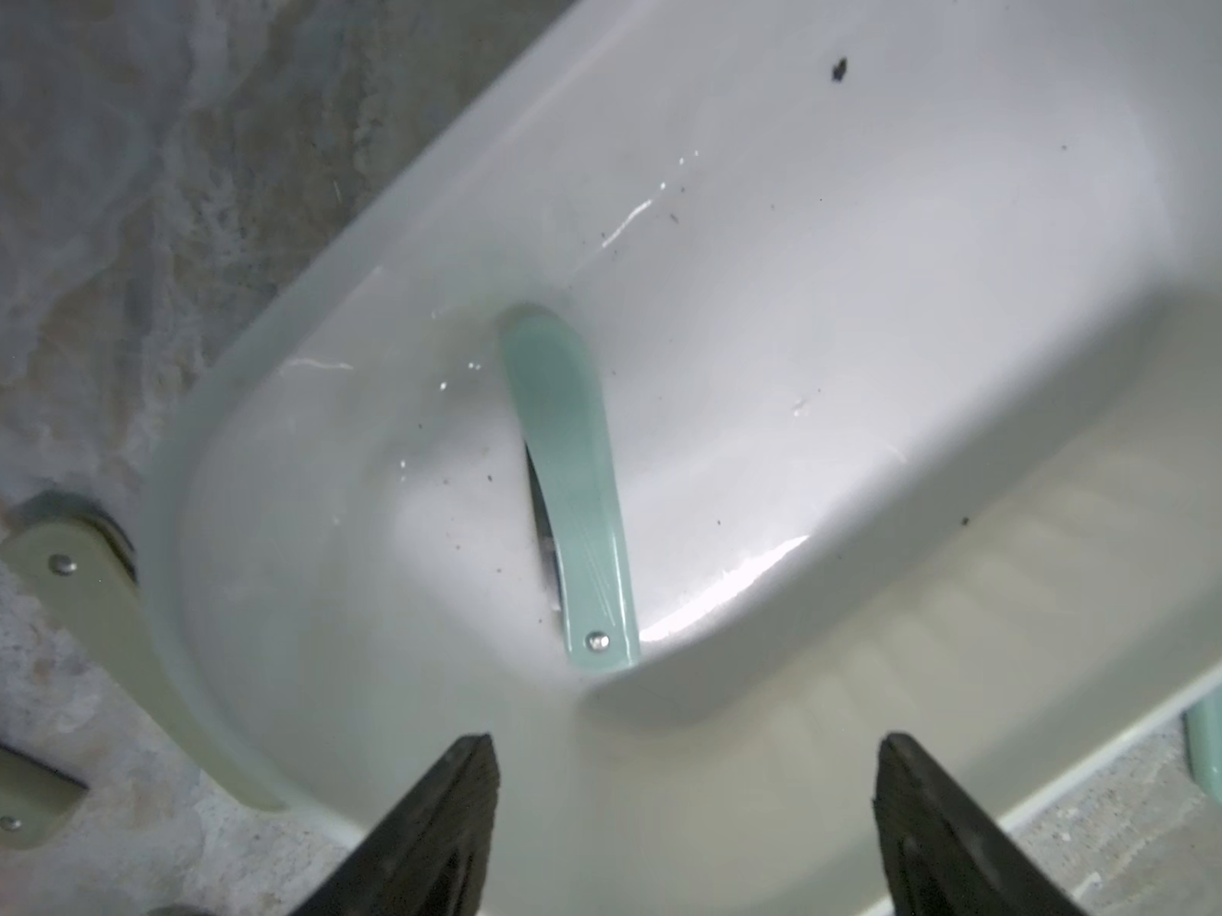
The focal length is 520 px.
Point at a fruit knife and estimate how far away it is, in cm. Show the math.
Pixel: (572, 483)
Edges: (536, 305), (617, 671)
Span in the image = √((617 - 536)² + (671 - 305)²) = 375 px
Actual span ≈ 9.6 cm
Distance from the camera = focal length · actual span / span in the image = 520 · 9.6 / 375 = 13.3 cm
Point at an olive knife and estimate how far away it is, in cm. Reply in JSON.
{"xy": [91, 605], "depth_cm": 14.3}
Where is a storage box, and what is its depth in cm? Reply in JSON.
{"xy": [909, 636], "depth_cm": 16.8}
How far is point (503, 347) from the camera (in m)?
0.13
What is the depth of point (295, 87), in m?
0.12
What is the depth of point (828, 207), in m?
0.13
